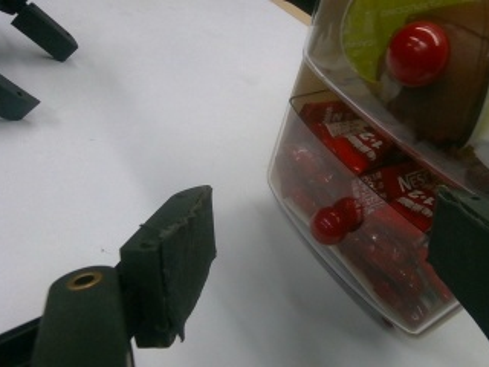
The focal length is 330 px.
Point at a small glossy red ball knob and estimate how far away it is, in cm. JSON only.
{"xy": [419, 45], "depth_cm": 9.1}
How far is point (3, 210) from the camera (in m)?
0.175
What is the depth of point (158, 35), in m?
0.355
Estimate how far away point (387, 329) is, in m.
0.185
